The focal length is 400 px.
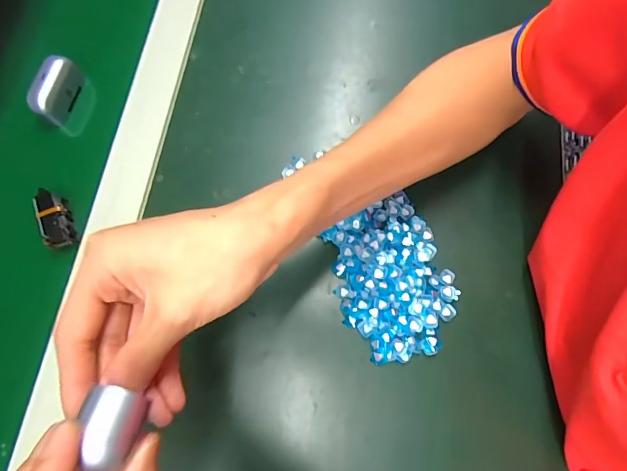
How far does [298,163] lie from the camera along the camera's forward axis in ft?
1.142

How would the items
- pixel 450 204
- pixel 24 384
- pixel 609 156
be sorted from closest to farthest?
1. pixel 609 156
2. pixel 450 204
3. pixel 24 384

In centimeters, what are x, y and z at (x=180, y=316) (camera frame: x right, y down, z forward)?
(-6.2, 3.8, 18.8)

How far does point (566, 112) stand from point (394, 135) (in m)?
0.108

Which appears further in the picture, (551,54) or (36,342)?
(36,342)

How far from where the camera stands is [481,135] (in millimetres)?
295

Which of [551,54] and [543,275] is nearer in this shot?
[551,54]

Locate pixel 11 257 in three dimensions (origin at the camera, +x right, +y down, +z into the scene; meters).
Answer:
(-0.464, 0.034, 0.622)

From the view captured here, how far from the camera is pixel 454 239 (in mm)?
331

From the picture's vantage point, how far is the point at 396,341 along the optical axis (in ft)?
0.997

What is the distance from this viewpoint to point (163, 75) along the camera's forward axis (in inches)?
15.44

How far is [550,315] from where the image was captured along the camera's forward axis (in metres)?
0.285

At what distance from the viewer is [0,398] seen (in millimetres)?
546

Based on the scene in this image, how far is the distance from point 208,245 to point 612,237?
0.721ft

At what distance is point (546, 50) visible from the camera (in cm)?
23.9

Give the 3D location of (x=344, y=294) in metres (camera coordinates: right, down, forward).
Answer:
(0.024, 0.046, 0.317)

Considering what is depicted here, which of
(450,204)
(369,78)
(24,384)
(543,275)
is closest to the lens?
(543,275)

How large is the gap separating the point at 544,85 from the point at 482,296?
15.7cm

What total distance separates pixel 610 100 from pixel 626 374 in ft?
0.485

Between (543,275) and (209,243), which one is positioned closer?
(209,243)

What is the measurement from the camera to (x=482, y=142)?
0.300 meters

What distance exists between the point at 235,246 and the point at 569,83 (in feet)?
0.708

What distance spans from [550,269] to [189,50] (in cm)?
35.6
